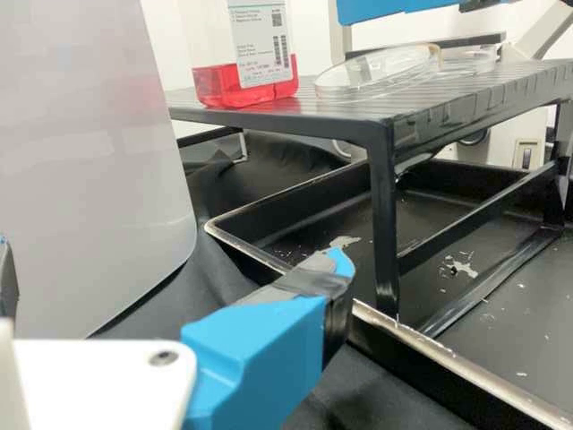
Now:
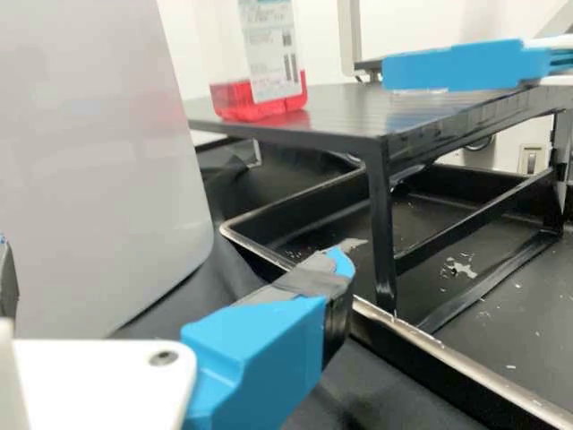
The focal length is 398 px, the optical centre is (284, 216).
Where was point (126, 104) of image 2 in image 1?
[99, 87]
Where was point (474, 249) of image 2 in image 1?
[474, 247]
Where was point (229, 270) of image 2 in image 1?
[214, 270]
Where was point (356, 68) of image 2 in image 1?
[347, 58]
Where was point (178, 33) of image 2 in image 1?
[160, 22]
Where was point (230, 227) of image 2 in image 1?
[215, 224]
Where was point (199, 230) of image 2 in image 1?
[181, 227]
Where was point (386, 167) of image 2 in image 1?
[391, 155]
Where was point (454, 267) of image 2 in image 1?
[453, 266]
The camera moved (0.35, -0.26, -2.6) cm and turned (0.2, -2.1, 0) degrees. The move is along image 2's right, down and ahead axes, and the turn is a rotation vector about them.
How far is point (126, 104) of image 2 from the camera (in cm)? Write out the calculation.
Same point in image 1: (99, 87)
Lens distortion: small
Corrected for the turn = (99, 87) rotated by (-0.2, 2.1, 0) degrees = (117, 91)
Parallax in y = 91 - 104 = -13 px
Pixels from centre = 91 - 216 = -125 px
Depth = (focal length * move down - pixels from centre * move ahead) / parallax = (398 * (-0.26) - (-125) * (-2.6)) / (-13) = (-103.48 - 325) / (-13) = -428.48 / (-13) = 33.0 cm
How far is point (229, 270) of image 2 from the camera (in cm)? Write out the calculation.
Same point in image 1: (214, 270)
Lens distortion: small
Corrected for the turn = (214, 270) rotated by (-0.2, 2.1, 0) degrees = (229, 271)
Parallax in y = 271 - 270 = 1 px, too small to triangulate
Depth ≈ 37.6 cm
